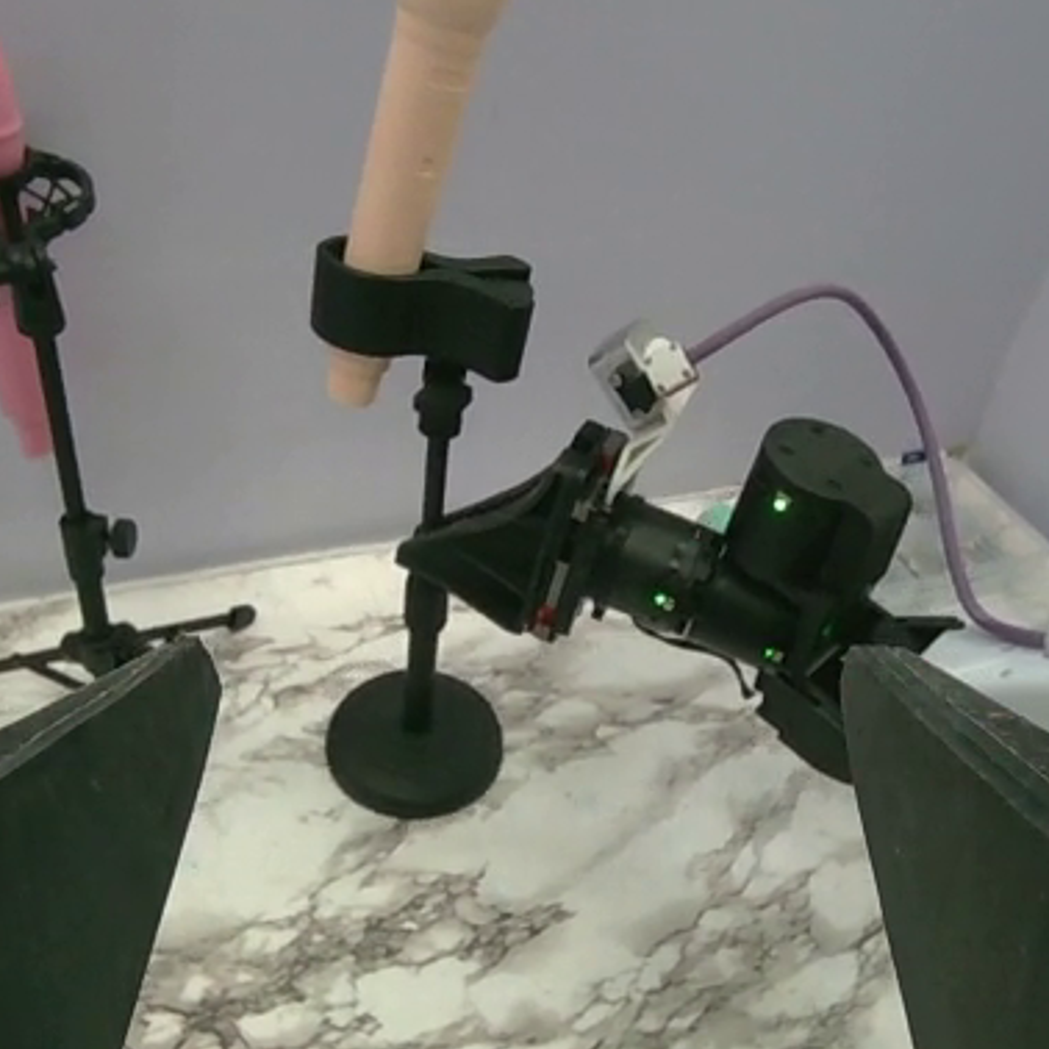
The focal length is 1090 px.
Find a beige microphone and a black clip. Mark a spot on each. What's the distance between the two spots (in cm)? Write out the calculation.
Beige microphone: pixel (420, 95), depth ≈ 43.1 cm
Black clip: pixel (414, 301), depth ≈ 48.2 cm
Difference in the image plane ≈ 7.2 cm
Depth difference = 48.2 - 43.1 = 5.1 cm
Straight-line distance = sqrt(difference in the image plane^2 + depth difference^2) = sqrt(7.2^2 + 5.1^2) = 8.8 cm
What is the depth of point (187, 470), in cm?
73.2
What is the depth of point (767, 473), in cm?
47.4
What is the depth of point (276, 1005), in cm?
54.8
